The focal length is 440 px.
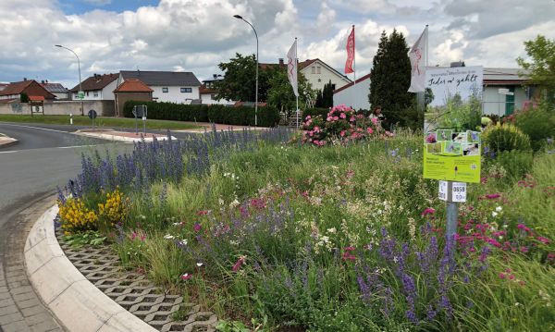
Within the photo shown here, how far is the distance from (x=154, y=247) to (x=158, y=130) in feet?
101

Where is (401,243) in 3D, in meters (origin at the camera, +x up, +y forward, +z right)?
(-0.59, 3.36, 0.94)

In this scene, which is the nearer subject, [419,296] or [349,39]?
[419,296]

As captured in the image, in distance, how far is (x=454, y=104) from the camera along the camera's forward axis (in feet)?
10.6

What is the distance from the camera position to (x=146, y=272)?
4.01 meters

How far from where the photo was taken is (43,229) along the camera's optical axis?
5.75m

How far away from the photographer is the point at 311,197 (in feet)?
15.8

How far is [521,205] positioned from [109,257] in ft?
13.1

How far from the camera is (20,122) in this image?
5438cm

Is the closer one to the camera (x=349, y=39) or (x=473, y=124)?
(x=473, y=124)

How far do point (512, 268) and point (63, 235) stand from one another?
490 centimetres

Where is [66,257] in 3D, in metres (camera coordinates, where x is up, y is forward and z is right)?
(-0.95, 4.60, -2.18)

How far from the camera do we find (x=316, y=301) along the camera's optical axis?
292 cm

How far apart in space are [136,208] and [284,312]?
3.03 m

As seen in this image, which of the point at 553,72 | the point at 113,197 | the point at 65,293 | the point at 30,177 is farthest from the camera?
the point at 553,72

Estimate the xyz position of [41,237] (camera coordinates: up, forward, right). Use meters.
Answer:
(-0.87, 5.46, -2.90)

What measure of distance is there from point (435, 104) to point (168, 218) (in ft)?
10.1

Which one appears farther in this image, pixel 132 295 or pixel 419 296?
pixel 132 295

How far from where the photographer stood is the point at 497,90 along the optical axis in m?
29.7

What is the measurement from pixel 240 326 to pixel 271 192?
2479 mm

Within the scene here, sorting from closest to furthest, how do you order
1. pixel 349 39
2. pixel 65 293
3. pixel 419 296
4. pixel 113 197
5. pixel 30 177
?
pixel 419 296, pixel 65 293, pixel 113 197, pixel 30 177, pixel 349 39

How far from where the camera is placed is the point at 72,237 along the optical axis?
5.24m

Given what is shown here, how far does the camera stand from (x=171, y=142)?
853 centimetres
